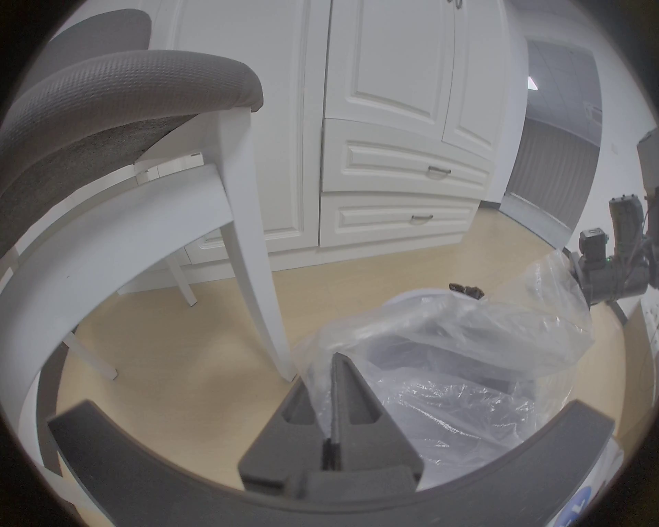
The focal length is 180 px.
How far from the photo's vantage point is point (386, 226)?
600 mm

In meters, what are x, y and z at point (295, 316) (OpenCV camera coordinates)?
(-0.089, 0.138, 0.455)

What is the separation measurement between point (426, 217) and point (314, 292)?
0.503m

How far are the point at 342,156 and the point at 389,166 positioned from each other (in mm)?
145

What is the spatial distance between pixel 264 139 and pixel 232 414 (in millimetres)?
575

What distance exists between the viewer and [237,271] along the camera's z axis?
14.6cm

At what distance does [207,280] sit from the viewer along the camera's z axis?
519 millimetres

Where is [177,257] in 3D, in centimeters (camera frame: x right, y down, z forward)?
(-44.5, -2.2, 42.7)

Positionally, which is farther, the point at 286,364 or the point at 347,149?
the point at 347,149

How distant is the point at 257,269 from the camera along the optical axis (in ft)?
0.477

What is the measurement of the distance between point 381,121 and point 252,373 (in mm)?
671

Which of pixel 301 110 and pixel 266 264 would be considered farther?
pixel 301 110

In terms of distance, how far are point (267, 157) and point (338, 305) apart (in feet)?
1.381

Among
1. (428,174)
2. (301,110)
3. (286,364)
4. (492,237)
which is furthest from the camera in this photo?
(492,237)

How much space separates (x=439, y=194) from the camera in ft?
1.832

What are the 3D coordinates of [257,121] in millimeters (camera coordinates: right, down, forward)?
(-156, -311, 305)

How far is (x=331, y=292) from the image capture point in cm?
52.9

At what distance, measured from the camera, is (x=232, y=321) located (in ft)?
1.383

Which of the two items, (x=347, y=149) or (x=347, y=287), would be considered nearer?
(x=347, y=149)

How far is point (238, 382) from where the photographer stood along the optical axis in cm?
30.4

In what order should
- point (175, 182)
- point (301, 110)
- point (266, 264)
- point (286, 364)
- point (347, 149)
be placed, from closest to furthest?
point (175, 182) → point (266, 264) → point (286, 364) → point (301, 110) → point (347, 149)

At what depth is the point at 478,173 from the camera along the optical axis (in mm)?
545

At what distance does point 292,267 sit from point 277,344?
39.9cm
